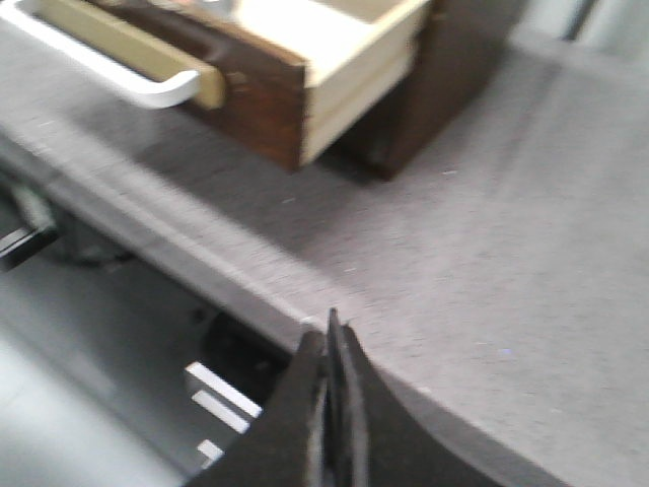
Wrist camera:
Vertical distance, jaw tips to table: 210 mm
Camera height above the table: 317 mm
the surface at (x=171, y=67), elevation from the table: 136 mm
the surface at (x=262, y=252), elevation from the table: 0 mm
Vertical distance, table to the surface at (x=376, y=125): 57 mm
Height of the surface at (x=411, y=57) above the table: 128 mm
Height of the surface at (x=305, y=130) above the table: 134 mm
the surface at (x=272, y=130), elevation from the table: 127 mm
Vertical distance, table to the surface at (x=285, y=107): 147 mm
